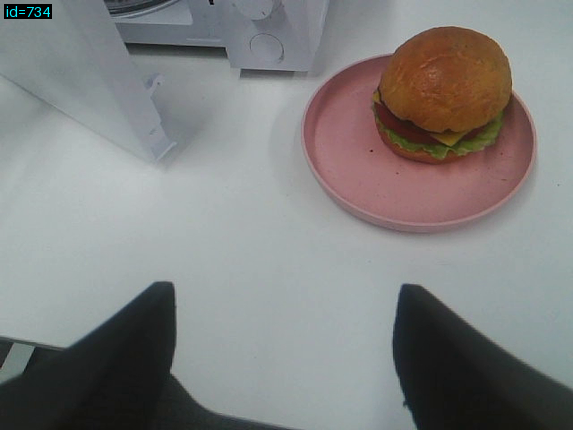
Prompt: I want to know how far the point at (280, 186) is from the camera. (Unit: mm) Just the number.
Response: 413

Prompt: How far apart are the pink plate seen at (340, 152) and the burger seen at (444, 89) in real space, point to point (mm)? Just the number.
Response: 111

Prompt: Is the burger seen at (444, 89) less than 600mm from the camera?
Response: Yes.

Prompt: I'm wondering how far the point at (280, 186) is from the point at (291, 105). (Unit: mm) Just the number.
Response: 102

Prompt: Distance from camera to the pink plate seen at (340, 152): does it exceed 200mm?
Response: Yes.

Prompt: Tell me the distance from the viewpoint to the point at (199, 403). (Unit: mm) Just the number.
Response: 325

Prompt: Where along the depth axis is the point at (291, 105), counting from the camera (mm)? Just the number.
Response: 467

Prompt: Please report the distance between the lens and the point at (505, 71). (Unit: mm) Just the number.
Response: 337

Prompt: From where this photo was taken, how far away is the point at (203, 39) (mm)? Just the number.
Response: 458

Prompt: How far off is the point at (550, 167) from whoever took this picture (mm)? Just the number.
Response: 382

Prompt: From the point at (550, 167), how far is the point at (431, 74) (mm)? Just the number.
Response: 140

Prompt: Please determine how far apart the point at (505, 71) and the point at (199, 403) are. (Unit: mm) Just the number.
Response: 331

